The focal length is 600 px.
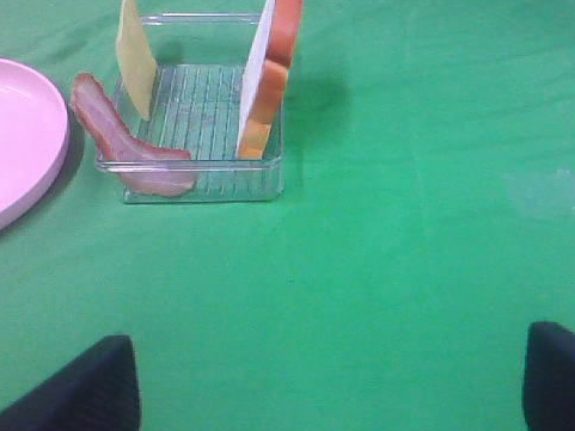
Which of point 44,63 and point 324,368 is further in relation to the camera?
point 44,63

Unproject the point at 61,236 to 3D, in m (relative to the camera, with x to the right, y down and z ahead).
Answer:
(-0.163, 0.016, 0.447)

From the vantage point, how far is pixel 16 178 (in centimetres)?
47.7

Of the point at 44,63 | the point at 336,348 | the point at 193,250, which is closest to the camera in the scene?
the point at 336,348

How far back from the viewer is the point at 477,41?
1.942 ft

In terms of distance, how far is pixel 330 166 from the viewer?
48.7 cm

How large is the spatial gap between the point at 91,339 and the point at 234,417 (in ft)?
0.355

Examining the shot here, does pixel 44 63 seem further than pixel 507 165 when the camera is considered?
Yes

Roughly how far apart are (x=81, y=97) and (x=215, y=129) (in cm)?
12.4

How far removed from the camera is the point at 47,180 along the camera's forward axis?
46.0 centimetres

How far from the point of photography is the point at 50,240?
44.5 cm

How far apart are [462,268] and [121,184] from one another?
0.267m

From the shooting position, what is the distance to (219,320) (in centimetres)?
39.9

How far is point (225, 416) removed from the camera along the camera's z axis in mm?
359

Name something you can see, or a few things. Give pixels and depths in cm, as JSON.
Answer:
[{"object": "bread", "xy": [270, 57], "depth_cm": 41.6}]

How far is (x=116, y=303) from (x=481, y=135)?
323mm

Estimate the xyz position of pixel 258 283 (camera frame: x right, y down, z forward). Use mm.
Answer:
(-20, 47, 417)

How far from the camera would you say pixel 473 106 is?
20.85 inches
